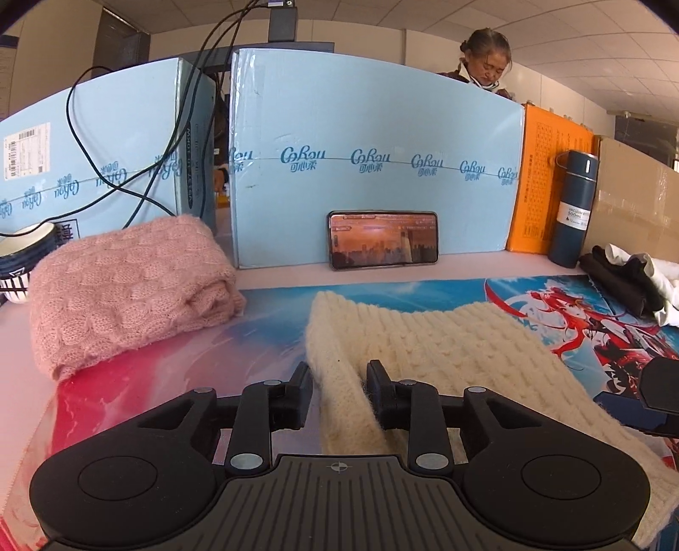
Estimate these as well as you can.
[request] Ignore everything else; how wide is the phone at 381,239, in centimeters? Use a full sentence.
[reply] The real-world width of the phone at 381,239 is close to 7.3 centimeters.
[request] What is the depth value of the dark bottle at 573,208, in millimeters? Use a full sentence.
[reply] The range from the camera to the dark bottle at 573,208 is 449 millimeters.
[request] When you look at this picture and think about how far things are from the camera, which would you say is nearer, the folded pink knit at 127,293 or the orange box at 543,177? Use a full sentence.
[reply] Between the folded pink knit at 127,293 and the orange box at 543,177, the one more in the foreground is the folded pink knit.
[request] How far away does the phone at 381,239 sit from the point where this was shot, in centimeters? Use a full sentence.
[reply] The phone at 381,239 appears at a camera distance of 41.0 centimeters.
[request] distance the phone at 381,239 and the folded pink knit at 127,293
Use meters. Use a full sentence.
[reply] The distance of the phone at 381,239 from the folded pink knit at 127,293 is about 0.307 meters.
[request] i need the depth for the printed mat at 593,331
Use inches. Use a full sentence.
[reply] Looking through the camera, the printed mat at 593,331 is about 11.2 inches away.
